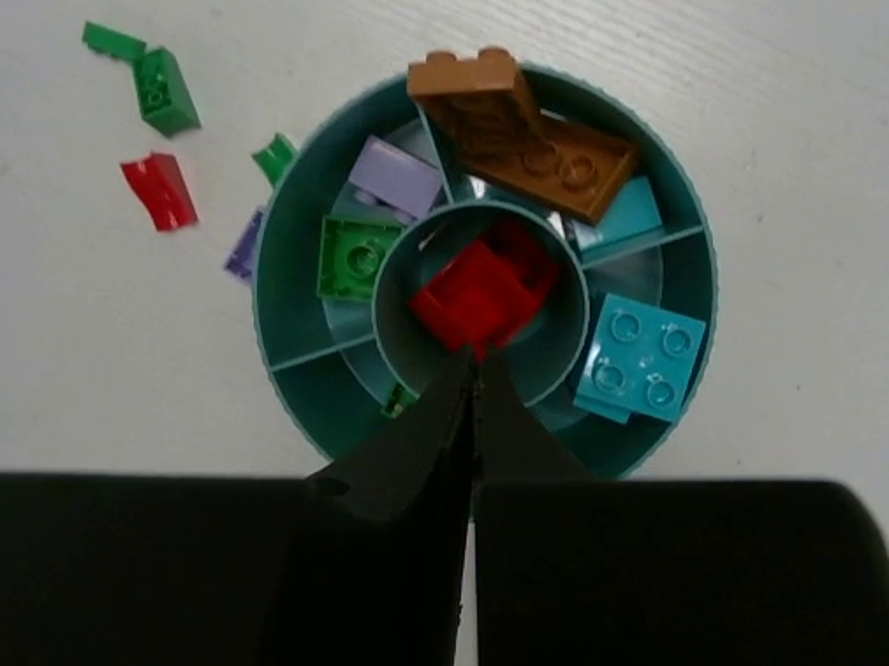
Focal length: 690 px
1. Viewing this photo the right way up, on which side of the blue brick at (639, 358) does the green lego at (166, 108) appear: left or right?
A) right B) left
B
2. If this photo were turned upside down, would the blue brick at (639, 358) show up to the right or left of the green lego at (166, 108)?
A) right B) left
B
